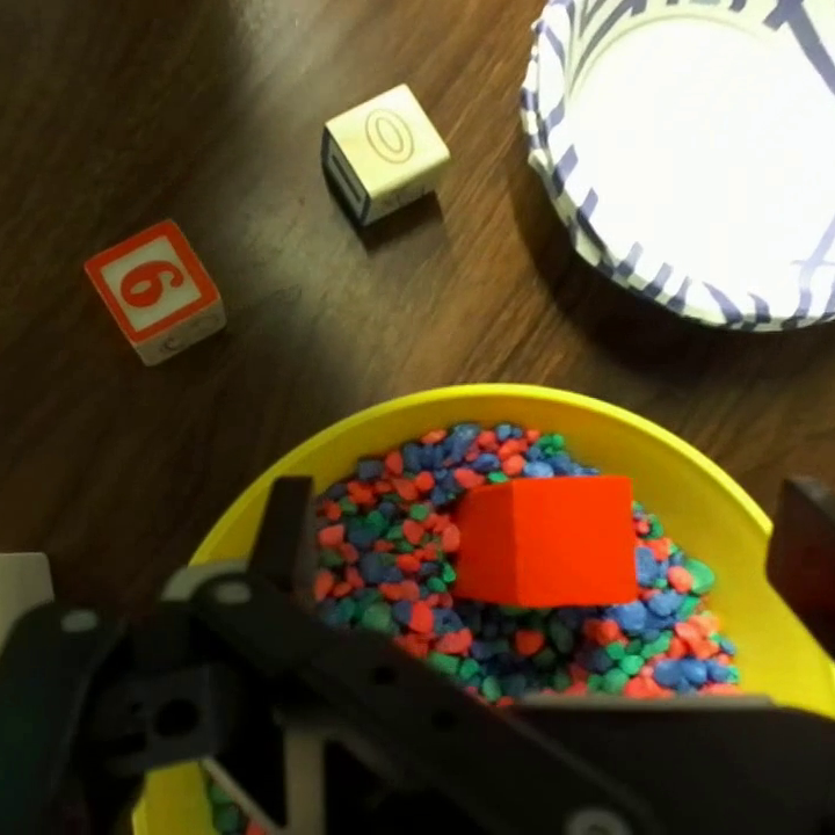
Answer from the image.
Input: In terms of the image's left and right, which way does the pale wooden cube seen at column 383, row 152 go to reach the chunky orange-red block seen at column 547, row 525?
Output: Right
Input: Does the chunky orange-red block seen at column 547, row 525 measure under 0.6 in across? Yes or no?
Output: No
Input: For a robot that picked up the round yellow bowl seen at column 708, row 512, which way would it carry it to reach the chunky orange-red block seen at column 547, row 525, left or right in the frame?
Output: Left
Input: To put the pale wooden cube seen at column 383, row 152 at the round yellow bowl seen at column 708, row 512, which way in the frame must it move? Answer with up or down.
Output: Down
Input: To bring the chunky orange-red block seen at column 547, row 525 over to the pale wooden cube seen at column 383, row 152, does the robot need to move it down or up in the image?
Output: Up
